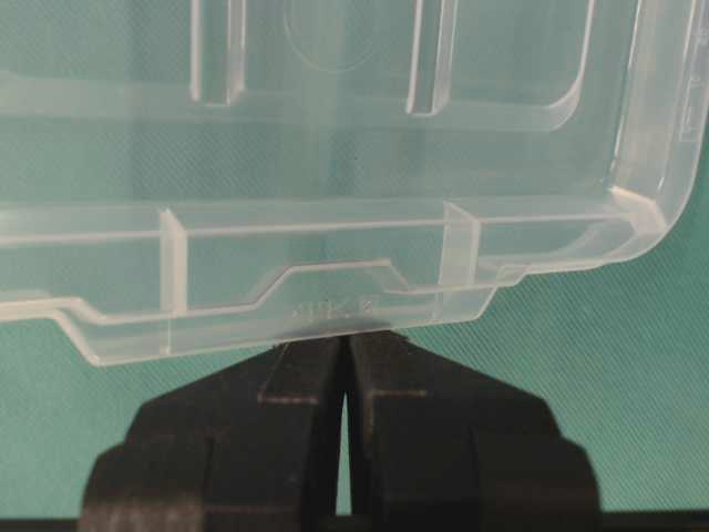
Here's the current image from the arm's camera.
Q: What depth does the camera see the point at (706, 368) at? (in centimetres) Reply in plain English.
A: The z-distance from the camera to the point at (706, 368) is 23.0 cm.
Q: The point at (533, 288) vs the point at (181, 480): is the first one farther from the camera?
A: Yes
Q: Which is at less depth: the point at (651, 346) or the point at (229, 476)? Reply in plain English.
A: In this photo, of the point at (651, 346) and the point at (229, 476), the one closer to the camera is the point at (229, 476).
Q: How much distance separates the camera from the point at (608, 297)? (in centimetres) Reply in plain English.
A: From where the picture was taken, the point at (608, 297) is about 21.8 cm away.
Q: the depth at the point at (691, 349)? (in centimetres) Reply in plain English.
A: The depth of the point at (691, 349) is 22.7 cm.
